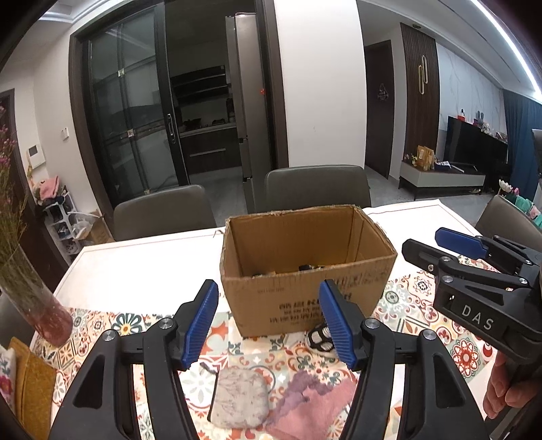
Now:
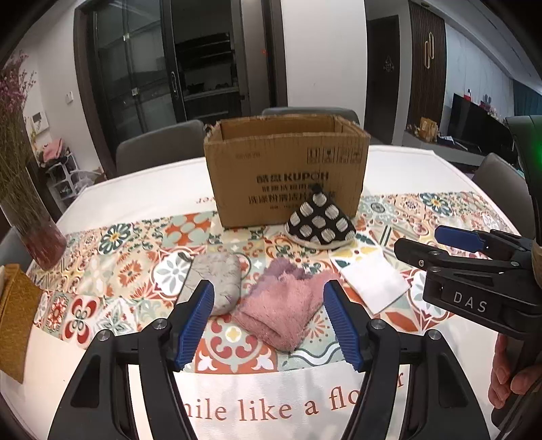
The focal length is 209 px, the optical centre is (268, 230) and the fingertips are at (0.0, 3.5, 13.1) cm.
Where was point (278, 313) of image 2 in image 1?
[305, 428]
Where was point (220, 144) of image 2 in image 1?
[240, 281]
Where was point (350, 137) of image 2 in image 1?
[378, 261]
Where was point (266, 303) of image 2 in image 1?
[294, 420]
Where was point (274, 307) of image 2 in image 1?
[301, 424]
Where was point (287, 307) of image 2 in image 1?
[312, 421]
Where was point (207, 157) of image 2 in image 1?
[224, 290]
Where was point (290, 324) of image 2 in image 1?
[315, 435]
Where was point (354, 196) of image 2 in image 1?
[373, 303]
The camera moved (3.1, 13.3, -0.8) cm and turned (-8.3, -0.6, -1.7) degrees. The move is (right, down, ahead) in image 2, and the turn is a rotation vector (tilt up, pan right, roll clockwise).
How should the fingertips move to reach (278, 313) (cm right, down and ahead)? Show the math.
In image 1: (305, 428)
Lens distortion: too large to triangulate
Depth by eye ≈ 20.5 cm
Right of the camera ≈ 1.0 cm
Down from the camera ≈ 8.7 cm
Offset = (right, down, depth) - fingertips = (1.0, 8.7, 20.5) - (0.0, 3.5, 13.1) = (1.0, 5.2, 7.4) cm
Between the fingers? no
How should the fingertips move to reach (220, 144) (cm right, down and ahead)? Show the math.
In image 1: (240, 281)
Lens distortion: too large to triangulate
Depth by eye ≈ 24.5 cm
Right of the camera ≈ -6.1 cm
Down from the camera ≈ -10.9 cm
Offset = (right, down, depth) - fingertips = (-6.1, -10.9, 24.5) - (0.0, 3.5, 13.1) = (-6.1, -14.4, 11.4) cm
Between the fingers? no
